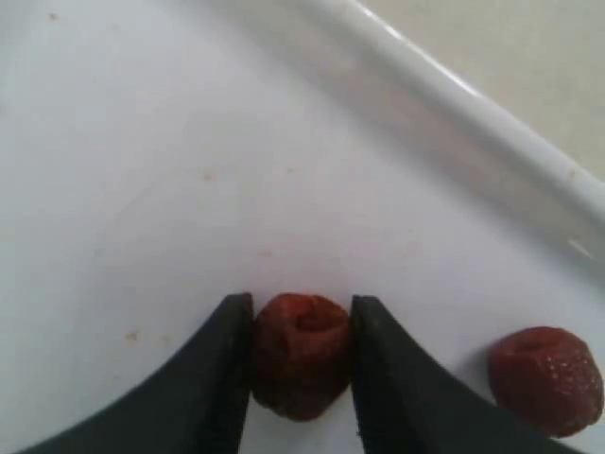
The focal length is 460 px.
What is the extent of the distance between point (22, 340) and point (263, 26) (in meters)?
0.100

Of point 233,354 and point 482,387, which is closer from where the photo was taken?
point 233,354

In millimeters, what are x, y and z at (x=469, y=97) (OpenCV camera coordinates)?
(40, -26, 111)

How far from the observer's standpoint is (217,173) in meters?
0.118

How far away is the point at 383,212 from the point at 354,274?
1.8cm

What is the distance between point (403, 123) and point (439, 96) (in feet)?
0.034

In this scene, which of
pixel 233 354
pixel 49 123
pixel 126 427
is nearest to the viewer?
pixel 126 427

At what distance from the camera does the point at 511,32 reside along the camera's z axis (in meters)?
0.117

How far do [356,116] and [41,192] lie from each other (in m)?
0.081

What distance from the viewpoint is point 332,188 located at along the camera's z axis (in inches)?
4.71

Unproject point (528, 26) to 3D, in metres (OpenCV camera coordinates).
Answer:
(0.056, -0.044, 0.117)

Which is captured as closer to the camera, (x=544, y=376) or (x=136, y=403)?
(x=136, y=403)

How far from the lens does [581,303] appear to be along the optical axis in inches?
5.03

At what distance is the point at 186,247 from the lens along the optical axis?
4.73 inches

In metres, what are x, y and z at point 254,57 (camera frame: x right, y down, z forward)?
(-0.011, -0.036, 0.113)

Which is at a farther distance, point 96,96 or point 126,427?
point 96,96

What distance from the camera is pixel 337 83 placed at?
0.114 m

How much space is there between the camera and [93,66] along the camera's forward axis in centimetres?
11.2

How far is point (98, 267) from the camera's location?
120mm

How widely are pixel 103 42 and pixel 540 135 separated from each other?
0.362ft

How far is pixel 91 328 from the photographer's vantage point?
12.2cm

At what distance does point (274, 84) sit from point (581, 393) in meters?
0.102

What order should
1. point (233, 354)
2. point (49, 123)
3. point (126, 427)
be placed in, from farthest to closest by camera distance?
point (49, 123) → point (233, 354) → point (126, 427)
